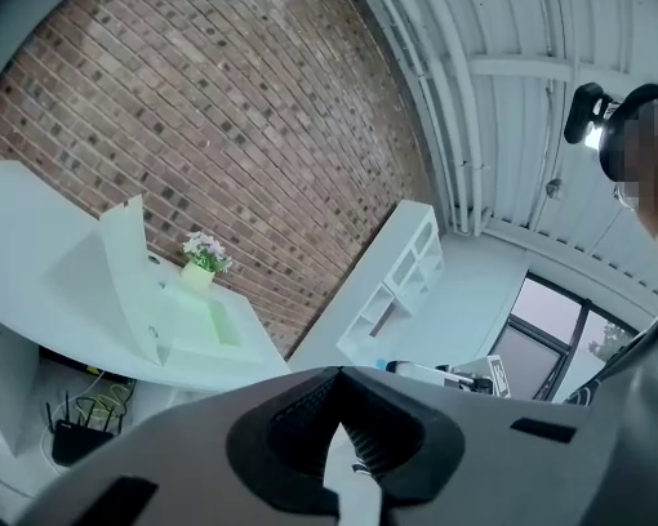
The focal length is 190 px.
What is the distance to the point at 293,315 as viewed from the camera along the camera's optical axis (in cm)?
127.0

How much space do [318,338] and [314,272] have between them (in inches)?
17.52

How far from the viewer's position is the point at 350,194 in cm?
117.9

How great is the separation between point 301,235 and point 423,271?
3.628 feet

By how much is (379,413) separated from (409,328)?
2150mm

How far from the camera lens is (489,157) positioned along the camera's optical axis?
4.656 ft

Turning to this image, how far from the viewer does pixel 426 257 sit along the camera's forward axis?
1.51 meters

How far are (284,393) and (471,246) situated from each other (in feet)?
8.69

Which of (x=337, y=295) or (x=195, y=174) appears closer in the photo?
(x=195, y=174)

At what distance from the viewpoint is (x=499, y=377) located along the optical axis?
167 mm

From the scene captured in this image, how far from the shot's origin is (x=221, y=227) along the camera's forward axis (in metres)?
0.81

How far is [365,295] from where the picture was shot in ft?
3.95

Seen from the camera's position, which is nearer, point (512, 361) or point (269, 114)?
point (269, 114)

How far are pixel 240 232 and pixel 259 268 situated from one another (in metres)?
0.22

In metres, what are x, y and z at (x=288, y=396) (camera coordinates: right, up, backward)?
(-0.018, -0.056, -0.072)

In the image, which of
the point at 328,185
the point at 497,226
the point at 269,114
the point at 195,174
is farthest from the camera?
the point at 497,226

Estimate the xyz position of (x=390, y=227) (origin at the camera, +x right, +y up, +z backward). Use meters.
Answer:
(0.441, 0.260, -1.354)

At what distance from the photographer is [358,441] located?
3.33 inches

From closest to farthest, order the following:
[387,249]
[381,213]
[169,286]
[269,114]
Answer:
[169,286] → [269,114] → [387,249] → [381,213]

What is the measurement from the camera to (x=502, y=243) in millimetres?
1866

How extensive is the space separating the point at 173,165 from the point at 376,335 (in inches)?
81.78

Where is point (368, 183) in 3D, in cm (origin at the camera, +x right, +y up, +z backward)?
(25.8, 53.4, -123.6)

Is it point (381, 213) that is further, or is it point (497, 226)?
point (497, 226)
